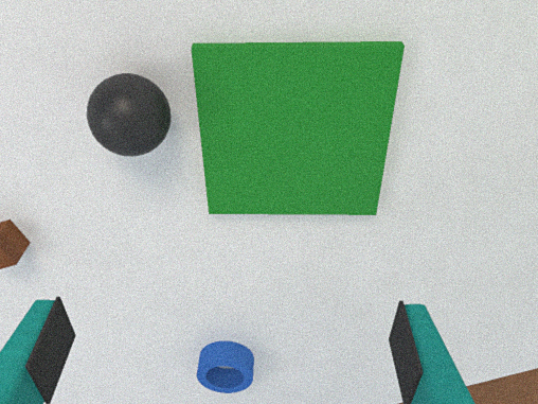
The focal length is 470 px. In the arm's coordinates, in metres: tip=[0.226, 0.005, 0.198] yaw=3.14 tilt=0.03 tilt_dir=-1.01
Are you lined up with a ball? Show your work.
Ball: at (128, 115)
Spot straight below the gripper: (253, 93)
Gap right in the image ~ -0.059 m
Gap up in the image ~ 0.003 m
Image right, in the arm's axes = (cos(yaw), sin(yaw)) = (cos(3.14), sin(3.14)) = (-1.000, 0.002)
Image up, in the arm's axes = (-sin(yaw), cos(yaw)) = (-0.002, -1.000)
Move = gap right * image right + gap up * image up = -0.059 * (-1.000, 0.002) + 0.003 * (-0.002, -1.000) = (0.059, -0.003) m
Goal = tip + move = (0.226, 0.005) + (0.059, -0.003) = (0.285, 0.002) m
Distance to move = sqrt(0.059**2 + (-0.003)**2) = 0.059 m
Lined up (within 0.02 m)? 0.059 >= 0.02, so no
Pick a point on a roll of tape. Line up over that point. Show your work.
Roll of tape: at (223, 375)
Spot straight below the gripper: (253, 93)
Gap right in the image ~ -0.029 m
Gap up in the image ~ -0.262 m
Image right, in the arm's axes = (cos(yaw), sin(yaw)) = (cos(3.14), sin(3.14)) = (-1.000, 0.002)
Image up, in the arm's axes = (-sin(yaw), cos(yaw)) = (-0.002, -1.000)
Move = gap right * image right + gap up * image up = -0.029 * (-1.000, 0.002) + (-0.262) * (-0.002, -1.000) = (0.030, 0.262) m
Goal = tip + move = (0.226, 0.005) + (0.030, 0.262) = (0.256, 0.267) m
Distance to move = sqrt(0.030**2 + 0.262**2) = 0.264 m
Lined up before the move (within 0.02 m)? 0.264 >= 0.02, so no
